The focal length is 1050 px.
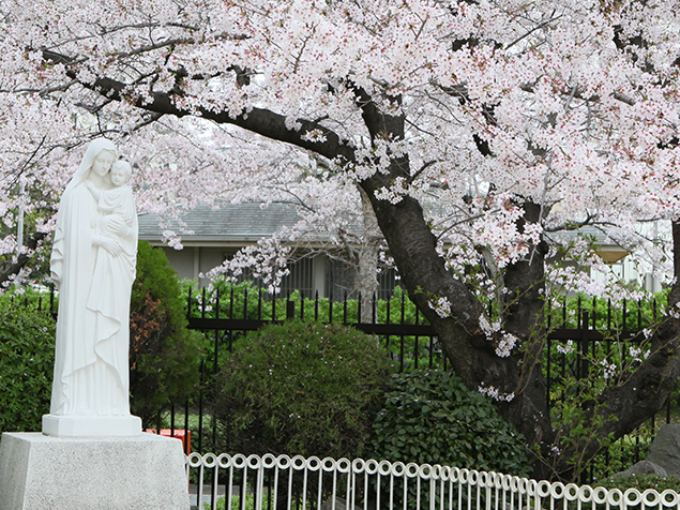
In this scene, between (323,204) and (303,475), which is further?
(323,204)

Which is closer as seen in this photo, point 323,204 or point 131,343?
point 131,343

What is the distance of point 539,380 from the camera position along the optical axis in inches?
363

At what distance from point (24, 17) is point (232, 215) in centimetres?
1225

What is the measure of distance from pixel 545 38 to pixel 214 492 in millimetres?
4950

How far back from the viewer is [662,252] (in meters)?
13.6

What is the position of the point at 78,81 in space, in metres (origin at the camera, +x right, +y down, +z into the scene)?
(-2.28, -1.51, 9.06)

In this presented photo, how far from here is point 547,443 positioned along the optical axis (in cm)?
890

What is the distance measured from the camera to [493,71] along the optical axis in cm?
785

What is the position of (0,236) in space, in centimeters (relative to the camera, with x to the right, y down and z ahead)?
(-602, -34, 1825)

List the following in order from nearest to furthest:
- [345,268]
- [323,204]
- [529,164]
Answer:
[529,164] → [323,204] → [345,268]

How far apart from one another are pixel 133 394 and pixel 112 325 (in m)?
1.97

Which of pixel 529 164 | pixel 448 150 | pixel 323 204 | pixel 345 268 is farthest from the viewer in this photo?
pixel 345 268

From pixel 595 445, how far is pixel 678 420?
19.7ft

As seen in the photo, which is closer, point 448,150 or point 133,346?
point 133,346

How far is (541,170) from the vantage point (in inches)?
327

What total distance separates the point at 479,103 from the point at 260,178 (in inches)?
324

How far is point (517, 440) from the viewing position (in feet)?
27.7

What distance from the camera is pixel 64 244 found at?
710cm

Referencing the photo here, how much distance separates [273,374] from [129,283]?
155 cm

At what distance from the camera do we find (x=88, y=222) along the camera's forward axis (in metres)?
7.11

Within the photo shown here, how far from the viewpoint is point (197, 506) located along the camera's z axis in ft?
27.2

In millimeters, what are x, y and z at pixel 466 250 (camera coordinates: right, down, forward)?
(1173, -43, 9948)
